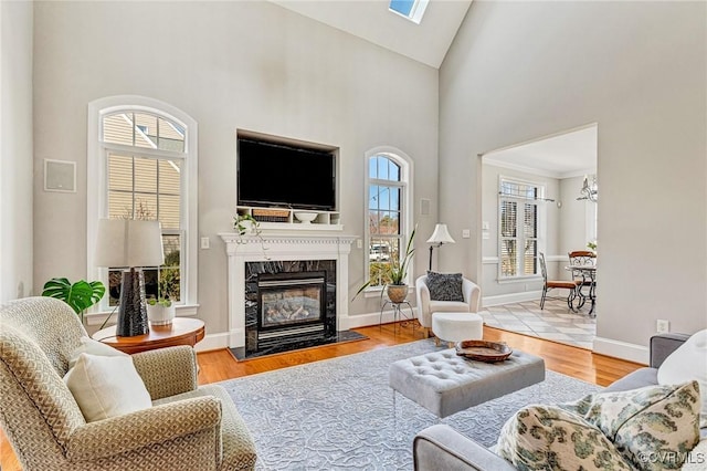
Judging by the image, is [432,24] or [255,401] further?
[432,24]

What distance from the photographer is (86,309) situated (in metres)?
2.95

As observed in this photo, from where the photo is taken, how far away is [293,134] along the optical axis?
14.3 feet

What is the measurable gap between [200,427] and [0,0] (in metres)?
2.94

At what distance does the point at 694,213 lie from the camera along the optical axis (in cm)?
313

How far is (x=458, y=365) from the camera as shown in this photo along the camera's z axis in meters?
2.20

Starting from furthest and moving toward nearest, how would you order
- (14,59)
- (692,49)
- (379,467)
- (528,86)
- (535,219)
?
1. (535,219)
2. (528,86)
3. (692,49)
4. (14,59)
5. (379,467)

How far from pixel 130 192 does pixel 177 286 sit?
1047mm

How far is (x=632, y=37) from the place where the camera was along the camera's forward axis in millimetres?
3541

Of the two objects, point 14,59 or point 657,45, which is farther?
point 657,45

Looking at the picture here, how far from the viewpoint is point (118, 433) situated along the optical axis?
1094 millimetres

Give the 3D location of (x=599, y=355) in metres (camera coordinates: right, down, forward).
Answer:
(2.57, 1.25, 3.73)

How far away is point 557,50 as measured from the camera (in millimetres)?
4164

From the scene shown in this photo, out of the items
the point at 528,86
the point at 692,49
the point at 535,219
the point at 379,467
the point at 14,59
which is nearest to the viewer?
the point at 379,467

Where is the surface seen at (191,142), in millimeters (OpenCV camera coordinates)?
(-1694, -977, 3732)

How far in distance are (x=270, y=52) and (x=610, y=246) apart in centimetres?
434

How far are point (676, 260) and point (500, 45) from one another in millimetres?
3350

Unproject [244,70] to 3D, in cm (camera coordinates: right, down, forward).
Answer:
(-124, -188, 406)

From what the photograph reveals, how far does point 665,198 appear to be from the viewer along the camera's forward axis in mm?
3303

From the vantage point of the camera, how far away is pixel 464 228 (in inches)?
208

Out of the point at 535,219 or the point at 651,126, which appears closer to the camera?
the point at 651,126

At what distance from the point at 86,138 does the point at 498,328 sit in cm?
513

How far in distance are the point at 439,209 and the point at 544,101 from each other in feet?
6.70
